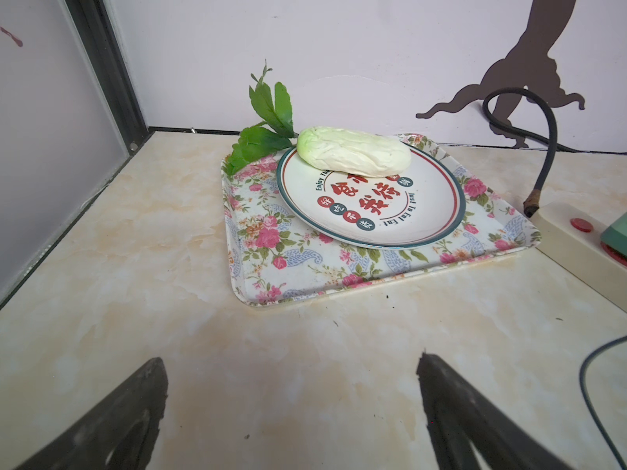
**Question:** Please find the distance between the power strip and the gripper's fingertips. Reply in plain English.
**Answer:** roughly 11.7 inches

